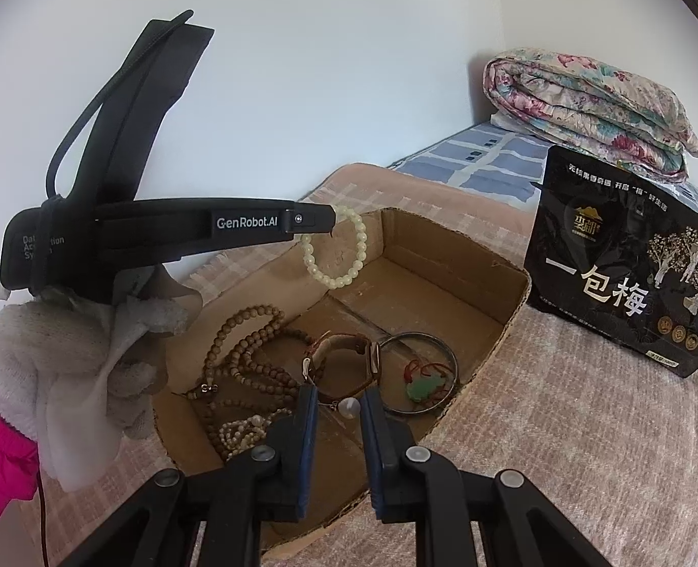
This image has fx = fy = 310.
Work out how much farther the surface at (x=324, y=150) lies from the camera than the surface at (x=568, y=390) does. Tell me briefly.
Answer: Close to 29.3 cm.
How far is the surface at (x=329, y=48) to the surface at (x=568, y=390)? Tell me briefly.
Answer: Approximately 54.8 cm.
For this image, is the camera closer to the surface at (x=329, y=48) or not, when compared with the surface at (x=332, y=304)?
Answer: No.
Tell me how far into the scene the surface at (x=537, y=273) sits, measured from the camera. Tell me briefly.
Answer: Close to 24.4 cm.
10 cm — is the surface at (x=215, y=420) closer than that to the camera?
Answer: No.
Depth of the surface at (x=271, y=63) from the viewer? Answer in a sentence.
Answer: The camera is 34.4 cm from the surface at (x=271, y=63).
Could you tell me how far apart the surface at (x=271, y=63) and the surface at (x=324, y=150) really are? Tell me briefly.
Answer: Estimated: 17.7 cm.
